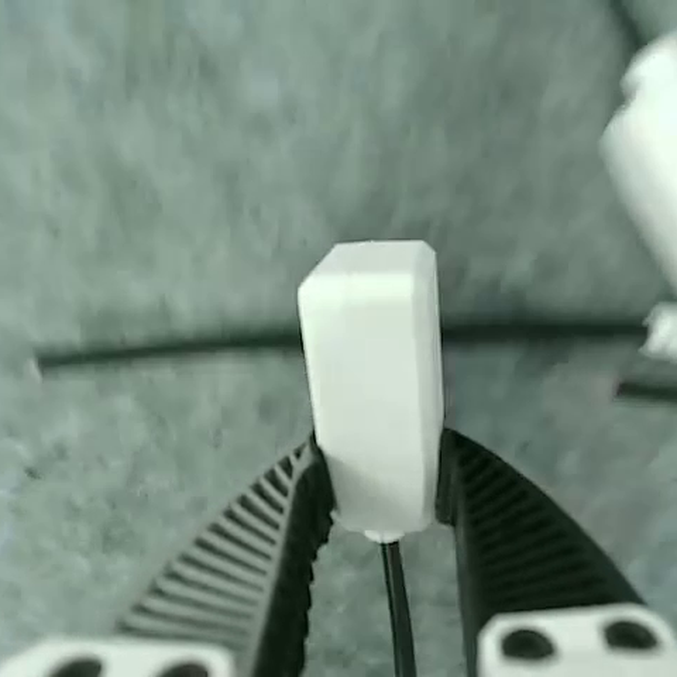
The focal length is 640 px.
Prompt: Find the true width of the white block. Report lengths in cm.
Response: 2.4 centimeters wide.

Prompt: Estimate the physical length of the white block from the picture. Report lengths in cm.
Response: 5.8 centimeters.

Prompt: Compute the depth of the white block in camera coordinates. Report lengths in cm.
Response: Its depth is about 10.8 centimeters.

